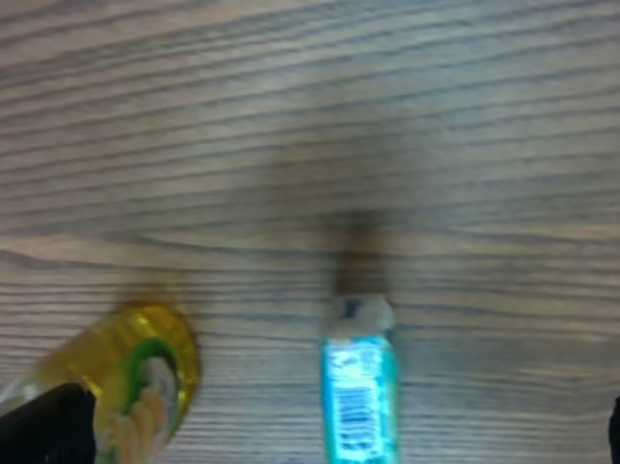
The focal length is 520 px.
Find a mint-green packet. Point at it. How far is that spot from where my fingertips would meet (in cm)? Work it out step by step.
Where the fingertips would meet: at (363, 414), depth ≈ 9.5 cm
Mint-green packet: at (357, 349), depth ≈ 18.1 cm
Forward = object depth - fingertip depth = 18.1 - 9.5 = 8.6 cm
Right of the fingertips ≈ -0.2 cm
Down from the fingertips ≈ 0.9 cm
Distance = √(forward² + right² + down²) = √(8.6² + (-0.2)² + 0.9²) = 8.6 cm
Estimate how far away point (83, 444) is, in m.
0.092
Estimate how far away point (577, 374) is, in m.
0.239
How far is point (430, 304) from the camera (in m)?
0.234
